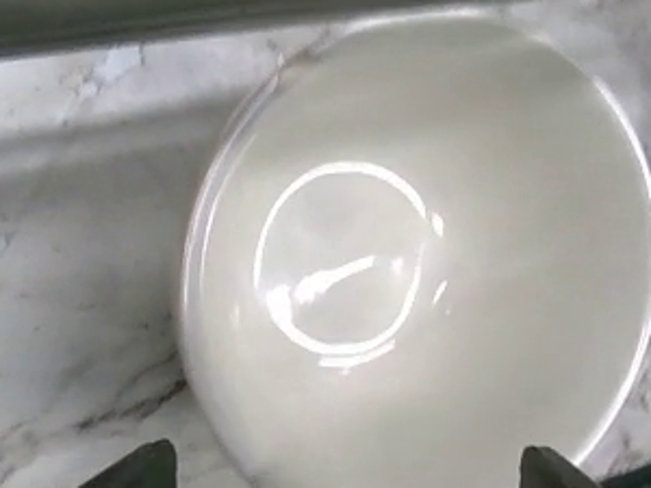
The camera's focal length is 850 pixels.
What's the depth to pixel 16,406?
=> 21.0 cm
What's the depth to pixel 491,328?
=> 23.1 cm
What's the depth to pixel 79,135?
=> 21.0 cm
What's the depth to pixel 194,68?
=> 21.9 cm
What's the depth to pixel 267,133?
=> 22.8 cm
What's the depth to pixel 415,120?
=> 22.6 cm
